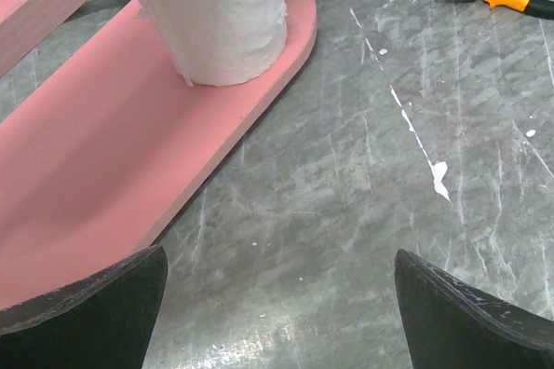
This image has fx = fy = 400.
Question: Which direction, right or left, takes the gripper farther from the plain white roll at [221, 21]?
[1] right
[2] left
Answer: [1]

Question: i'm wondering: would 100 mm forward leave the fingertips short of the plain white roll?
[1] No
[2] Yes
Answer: [2]

